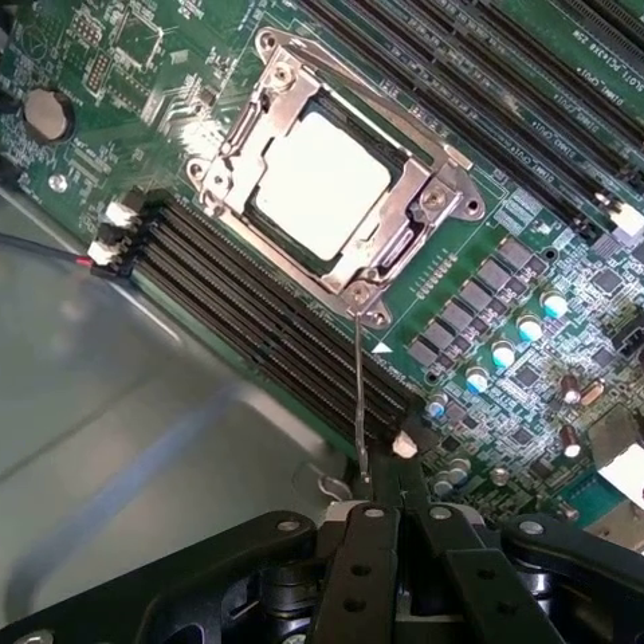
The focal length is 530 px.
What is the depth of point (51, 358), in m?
0.188
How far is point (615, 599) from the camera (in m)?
0.086
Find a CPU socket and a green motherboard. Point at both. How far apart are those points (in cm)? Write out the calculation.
CPU socket: pixel (326, 177), depth ≈ 19.4 cm
Green motherboard: pixel (157, 77), depth ≈ 20.6 cm
Difference in the image plane ≈ 8.0 cm
Depth difference = 20.6 - 19.4 = 1.2 cm
Distance = √(difference in the image plane² + depth difference²) = √(8.0² + 1.2²) = 8.1 cm
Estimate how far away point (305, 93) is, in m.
0.186
